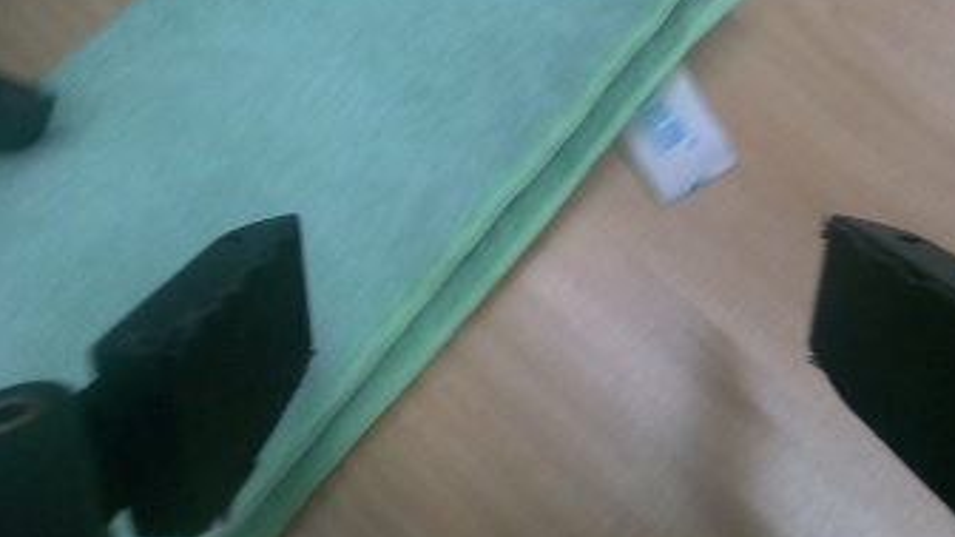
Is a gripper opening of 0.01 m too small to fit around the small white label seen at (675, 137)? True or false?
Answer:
true
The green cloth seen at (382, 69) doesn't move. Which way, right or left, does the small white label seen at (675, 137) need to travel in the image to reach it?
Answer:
left
